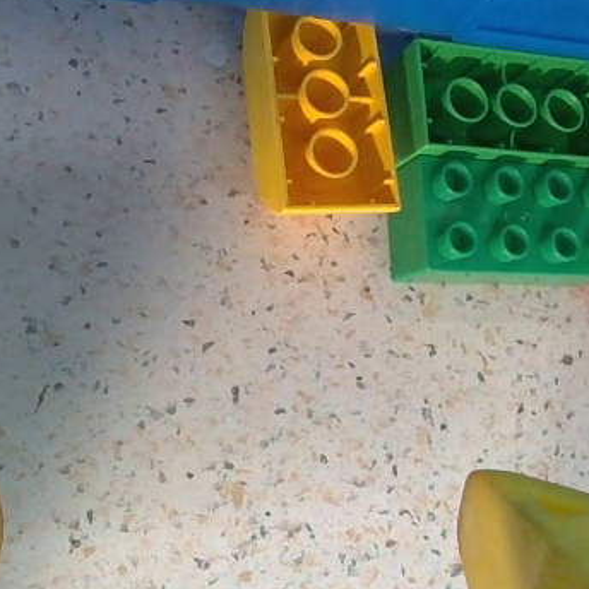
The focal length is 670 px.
Q1. Poking the small green brick near (483, 220) so it drifts away from the yellow lego near (315, 100): right or left side, as the camera sees it?
A1. Left

Q2. Reading the photo row by row from the bottom, which of the yellow lego near (315, 100) or the small green brick near (483, 220) would you reach first?
A2. The small green brick

Q3. In a left-right flipped copy of this image, is the gripper to the left or right of the small green brick near (483, 220)?
A3. Right

